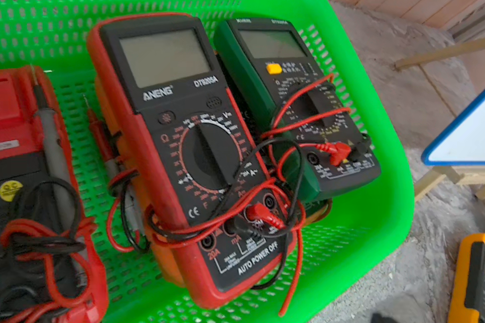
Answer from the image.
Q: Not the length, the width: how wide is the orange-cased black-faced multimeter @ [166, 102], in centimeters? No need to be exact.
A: 8 centimeters
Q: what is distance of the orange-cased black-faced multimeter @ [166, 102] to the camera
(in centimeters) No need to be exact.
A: 22 centimeters
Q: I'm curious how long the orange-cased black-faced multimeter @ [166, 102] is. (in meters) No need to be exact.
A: 0.18 meters
